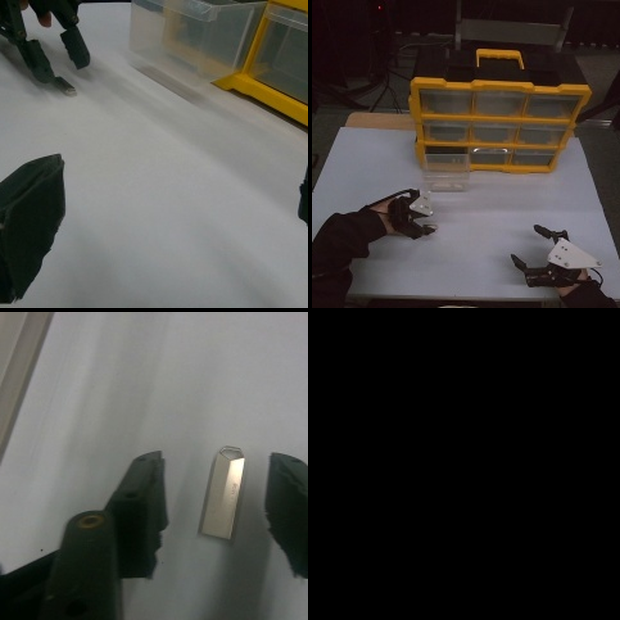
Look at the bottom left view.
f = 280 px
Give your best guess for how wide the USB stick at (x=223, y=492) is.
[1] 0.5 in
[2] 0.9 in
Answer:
[1]
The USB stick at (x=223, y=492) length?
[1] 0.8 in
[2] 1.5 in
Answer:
[2]
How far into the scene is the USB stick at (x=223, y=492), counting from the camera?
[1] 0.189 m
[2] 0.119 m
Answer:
[2]
